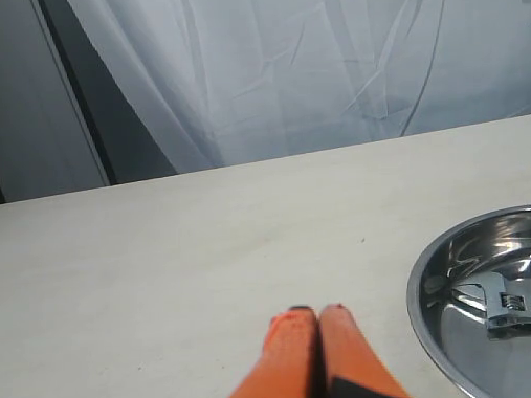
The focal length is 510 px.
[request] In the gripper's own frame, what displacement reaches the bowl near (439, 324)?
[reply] right: 9.2 centimetres, down: 14.4 centimetres, forward: 22.5 centimetres
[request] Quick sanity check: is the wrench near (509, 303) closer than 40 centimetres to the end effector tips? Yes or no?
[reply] yes
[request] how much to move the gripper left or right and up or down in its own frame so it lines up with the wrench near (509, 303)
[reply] right: 14.2 centimetres, down: 12.8 centimetres
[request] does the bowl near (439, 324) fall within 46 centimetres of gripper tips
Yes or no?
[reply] yes
